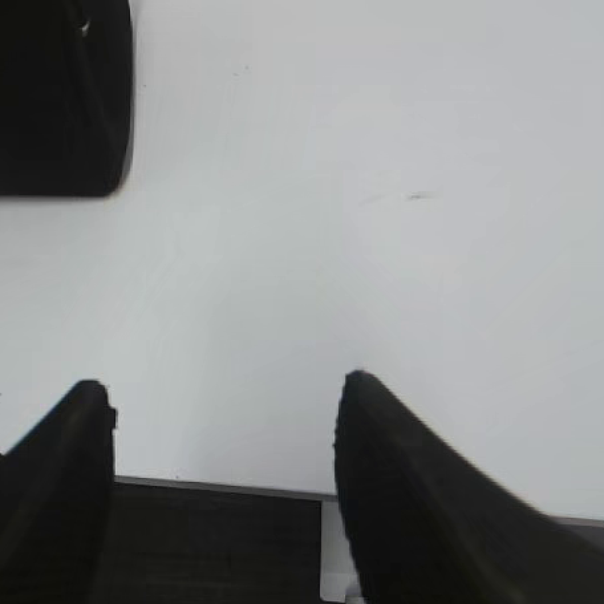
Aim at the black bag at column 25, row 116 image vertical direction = up
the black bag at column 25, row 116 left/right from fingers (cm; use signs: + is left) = 9.7
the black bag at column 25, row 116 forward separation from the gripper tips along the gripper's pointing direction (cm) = 24.0
